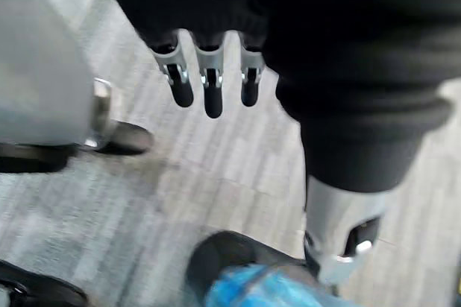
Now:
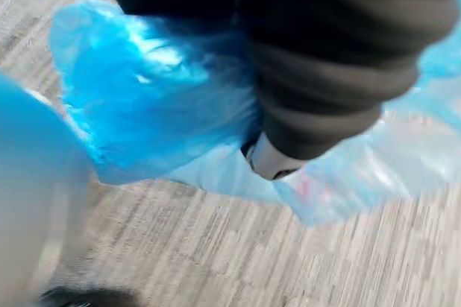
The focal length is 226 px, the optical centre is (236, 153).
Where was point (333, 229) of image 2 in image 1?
hidden
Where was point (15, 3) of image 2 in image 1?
out of view
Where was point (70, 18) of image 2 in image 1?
moved
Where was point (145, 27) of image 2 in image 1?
moved
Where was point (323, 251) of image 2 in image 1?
hidden
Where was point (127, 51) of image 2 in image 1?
out of view
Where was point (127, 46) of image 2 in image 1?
out of view
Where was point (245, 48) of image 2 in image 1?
moved
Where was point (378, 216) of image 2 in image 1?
hidden
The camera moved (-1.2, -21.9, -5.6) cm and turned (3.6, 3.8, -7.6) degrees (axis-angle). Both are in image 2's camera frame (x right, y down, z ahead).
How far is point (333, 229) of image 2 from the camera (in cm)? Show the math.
In image 1: hidden, so can't triangulate
Depth ≈ 81.8 cm
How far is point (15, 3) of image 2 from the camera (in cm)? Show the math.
In image 1: out of view, so can't triangulate
Depth ≈ 45.6 cm
